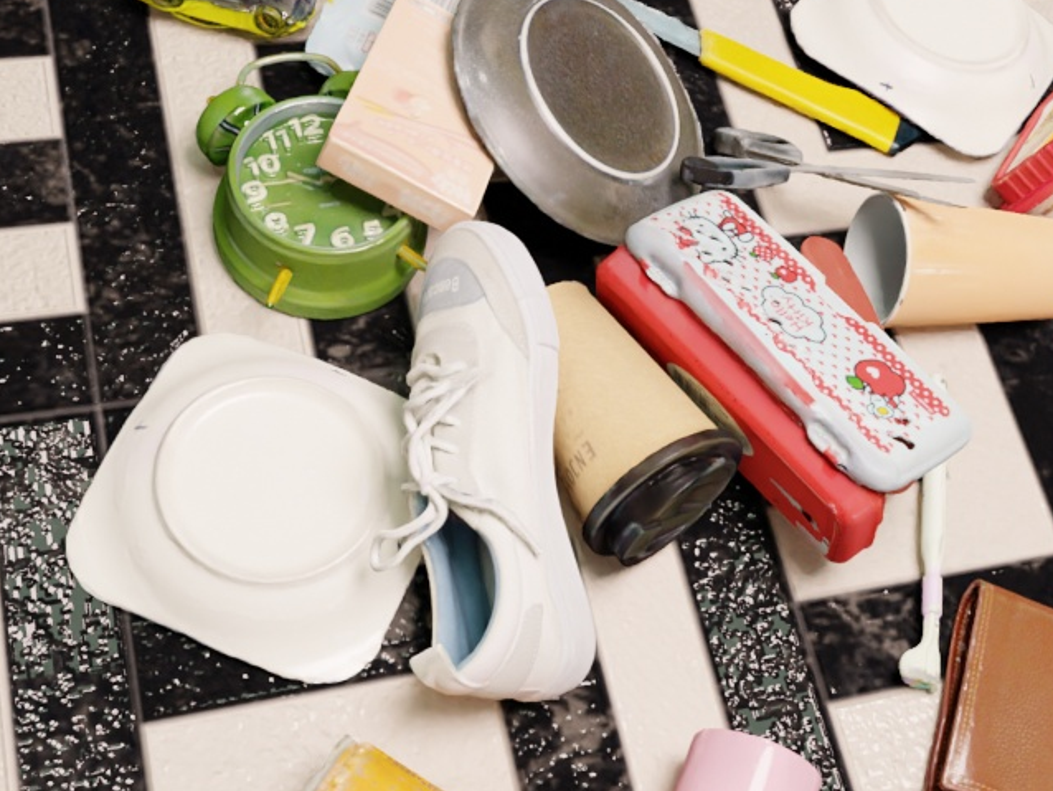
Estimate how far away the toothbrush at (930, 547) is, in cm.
82.8
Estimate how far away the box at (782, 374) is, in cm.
78.7
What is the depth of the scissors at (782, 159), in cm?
86.3
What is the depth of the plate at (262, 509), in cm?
74.8
